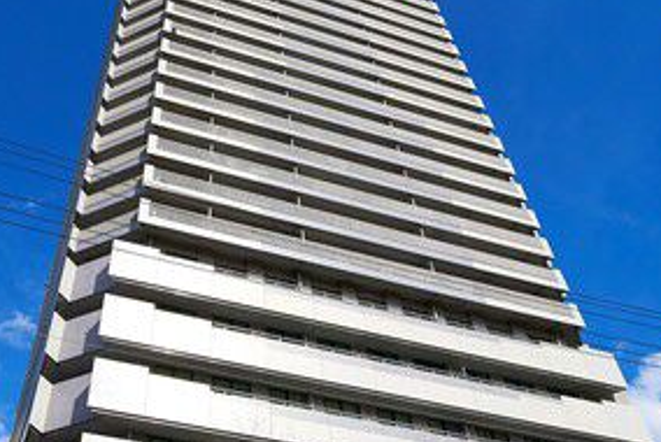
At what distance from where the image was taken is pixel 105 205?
2772 centimetres

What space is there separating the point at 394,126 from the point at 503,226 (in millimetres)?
6856

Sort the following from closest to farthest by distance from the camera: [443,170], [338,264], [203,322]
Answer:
[203,322] < [338,264] < [443,170]

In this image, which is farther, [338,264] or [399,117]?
[399,117]

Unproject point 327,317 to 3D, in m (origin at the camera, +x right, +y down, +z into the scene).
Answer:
(-0.17, 3.25, 25.98)

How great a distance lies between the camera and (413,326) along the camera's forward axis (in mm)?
27440

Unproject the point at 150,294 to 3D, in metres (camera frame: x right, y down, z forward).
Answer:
(-5.80, 2.33, 23.99)

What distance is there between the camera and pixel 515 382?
94.3 feet

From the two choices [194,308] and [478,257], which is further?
[478,257]

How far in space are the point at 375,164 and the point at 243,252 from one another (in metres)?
9.30

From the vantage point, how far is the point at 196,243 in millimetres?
26683

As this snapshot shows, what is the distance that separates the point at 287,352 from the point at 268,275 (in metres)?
4.29

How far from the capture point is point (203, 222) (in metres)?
27.1

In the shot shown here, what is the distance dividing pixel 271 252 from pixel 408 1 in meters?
25.2

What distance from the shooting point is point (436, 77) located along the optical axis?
4070 centimetres

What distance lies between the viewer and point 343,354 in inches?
1000

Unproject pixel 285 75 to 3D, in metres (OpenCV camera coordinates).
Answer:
(-2.20, -6.97, 35.66)

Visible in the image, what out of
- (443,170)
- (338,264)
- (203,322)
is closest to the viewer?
(203,322)

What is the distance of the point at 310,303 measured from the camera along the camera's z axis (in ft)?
85.8

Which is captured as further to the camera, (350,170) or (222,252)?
(350,170)

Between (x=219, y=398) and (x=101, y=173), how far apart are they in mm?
11798

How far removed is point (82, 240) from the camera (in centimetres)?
2700

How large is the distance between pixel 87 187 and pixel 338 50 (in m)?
15.9
